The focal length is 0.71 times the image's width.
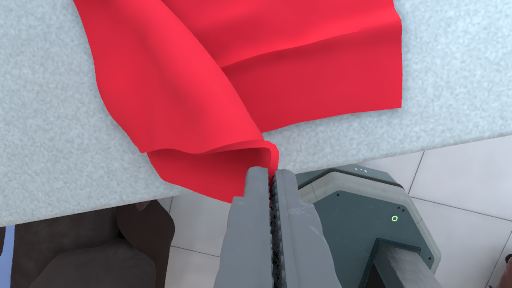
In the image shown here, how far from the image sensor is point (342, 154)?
41.1cm

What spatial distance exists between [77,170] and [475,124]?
448mm

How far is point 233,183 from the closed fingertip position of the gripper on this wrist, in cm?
6.5

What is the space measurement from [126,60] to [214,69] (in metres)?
0.14

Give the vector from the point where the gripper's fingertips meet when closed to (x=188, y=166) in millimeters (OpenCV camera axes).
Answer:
(-71, -3, 141)

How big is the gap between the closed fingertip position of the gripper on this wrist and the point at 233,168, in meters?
0.07

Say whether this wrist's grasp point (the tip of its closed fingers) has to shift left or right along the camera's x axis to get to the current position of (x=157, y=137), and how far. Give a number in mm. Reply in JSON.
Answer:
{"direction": "left", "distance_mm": 96}

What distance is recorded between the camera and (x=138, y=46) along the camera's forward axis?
0.35 m

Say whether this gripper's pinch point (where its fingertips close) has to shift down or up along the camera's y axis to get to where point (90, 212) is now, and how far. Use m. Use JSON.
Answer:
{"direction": "down", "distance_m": 0.145}

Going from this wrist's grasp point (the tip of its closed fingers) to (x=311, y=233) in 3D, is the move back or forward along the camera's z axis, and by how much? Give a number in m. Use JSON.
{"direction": "back", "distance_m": 0.073}

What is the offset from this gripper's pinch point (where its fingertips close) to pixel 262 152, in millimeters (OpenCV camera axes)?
(-4, -20, 11)

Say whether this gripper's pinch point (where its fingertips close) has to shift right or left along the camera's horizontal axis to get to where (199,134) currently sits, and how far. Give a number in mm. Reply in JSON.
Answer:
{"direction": "left", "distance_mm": 46}

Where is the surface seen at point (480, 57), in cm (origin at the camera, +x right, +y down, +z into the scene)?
(23.2, -8.9, 38.0)

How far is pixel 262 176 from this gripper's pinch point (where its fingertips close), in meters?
0.02

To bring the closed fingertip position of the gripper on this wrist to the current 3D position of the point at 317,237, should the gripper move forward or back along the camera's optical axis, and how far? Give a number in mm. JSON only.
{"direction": "back", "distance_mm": 75}

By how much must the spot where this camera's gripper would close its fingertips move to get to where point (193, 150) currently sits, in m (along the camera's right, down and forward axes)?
(-0.051, -0.020, 0.050)

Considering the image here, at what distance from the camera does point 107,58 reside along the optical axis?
14.86 inches

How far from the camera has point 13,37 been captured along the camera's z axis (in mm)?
389

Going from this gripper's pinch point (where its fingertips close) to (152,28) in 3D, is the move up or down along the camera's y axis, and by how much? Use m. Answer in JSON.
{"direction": "up", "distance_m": 0.123}

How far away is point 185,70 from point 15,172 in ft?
0.95
